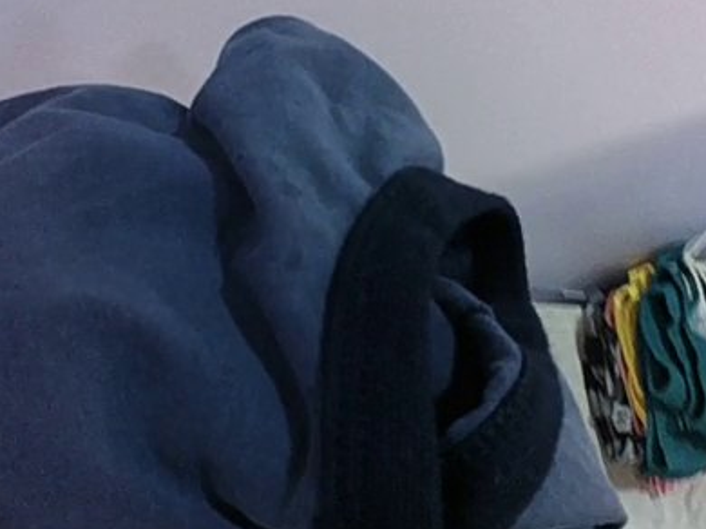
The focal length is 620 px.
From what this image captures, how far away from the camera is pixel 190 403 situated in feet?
0.324

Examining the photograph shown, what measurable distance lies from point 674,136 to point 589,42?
0.168m

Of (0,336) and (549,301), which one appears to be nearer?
(0,336)

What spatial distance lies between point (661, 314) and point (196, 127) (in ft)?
2.045

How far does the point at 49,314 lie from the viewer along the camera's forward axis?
0.098 meters

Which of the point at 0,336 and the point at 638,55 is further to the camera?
the point at 638,55

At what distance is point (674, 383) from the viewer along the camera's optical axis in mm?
575

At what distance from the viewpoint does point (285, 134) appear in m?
0.120

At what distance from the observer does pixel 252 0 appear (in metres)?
0.316

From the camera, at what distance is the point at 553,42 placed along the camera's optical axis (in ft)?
1.202

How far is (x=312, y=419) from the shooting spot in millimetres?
96

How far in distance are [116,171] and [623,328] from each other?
659 millimetres

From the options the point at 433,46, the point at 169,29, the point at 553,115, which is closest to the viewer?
the point at 169,29

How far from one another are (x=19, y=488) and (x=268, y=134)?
0.264 ft

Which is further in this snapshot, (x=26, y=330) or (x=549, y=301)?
(x=549, y=301)

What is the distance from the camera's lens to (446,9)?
13.22 inches

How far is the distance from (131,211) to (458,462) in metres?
0.074

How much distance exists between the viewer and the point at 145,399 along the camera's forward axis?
0.098 m

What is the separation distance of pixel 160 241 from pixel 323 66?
0.057m

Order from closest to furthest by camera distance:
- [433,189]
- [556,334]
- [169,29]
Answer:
[433,189] → [169,29] → [556,334]

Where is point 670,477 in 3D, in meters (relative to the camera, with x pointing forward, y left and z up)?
(0.616, -0.360, -0.251)

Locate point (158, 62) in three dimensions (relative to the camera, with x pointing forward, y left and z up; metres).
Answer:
(0.347, 0.119, 0.120)

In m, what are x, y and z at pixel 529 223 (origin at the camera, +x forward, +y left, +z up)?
(0.590, -0.174, 0.040)
